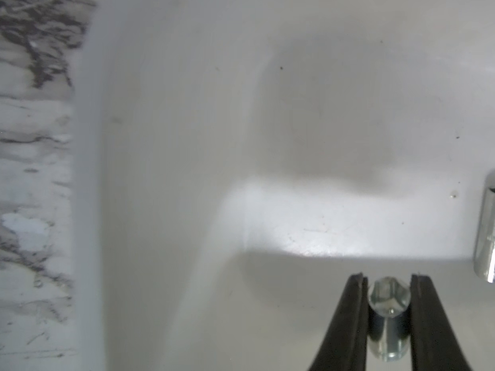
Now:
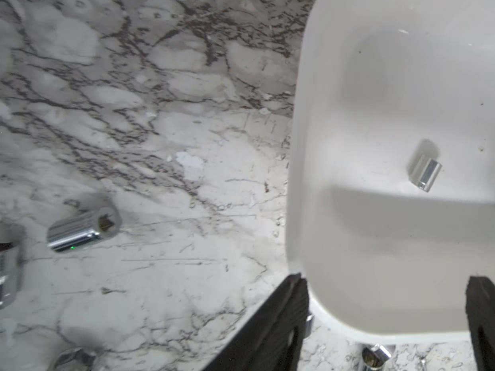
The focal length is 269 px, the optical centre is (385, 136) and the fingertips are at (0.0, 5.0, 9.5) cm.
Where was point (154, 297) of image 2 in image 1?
out of view
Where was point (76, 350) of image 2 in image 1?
out of view
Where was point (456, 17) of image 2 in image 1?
[417, 25]
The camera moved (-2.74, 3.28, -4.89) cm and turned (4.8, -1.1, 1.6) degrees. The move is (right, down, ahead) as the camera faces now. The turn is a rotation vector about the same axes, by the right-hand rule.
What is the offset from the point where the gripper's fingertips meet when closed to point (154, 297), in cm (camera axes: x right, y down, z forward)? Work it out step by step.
Match in image 1: out of view, so can't triangulate
Estimated depth ≈ 15.9 cm
Right of the camera ≈ -13.8 cm
Down from the camera ≈ 9.0 cm
From the fingertips = (right, down, depth) - fingertips = (-13.8, 9.0, 15.9) - (0.0, 5.0, 9.5) = (-13.8, 4.0, 6.4) cm
Between the fingers? no
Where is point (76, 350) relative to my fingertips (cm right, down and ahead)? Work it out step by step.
Match in image 1: out of view, so can't triangulate
Estimated depth ≈ 15.2 cm
Right of the camera ≈ -17.6 cm
Down from the camera ≈ 11.4 cm
From the fingertips = (right, down, depth) - fingertips = (-17.6, 11.4, 15.2) - (0.0, 5.0, 9.5) = (-17.6, 6.4, 5.7) cm
Between the fingers? no
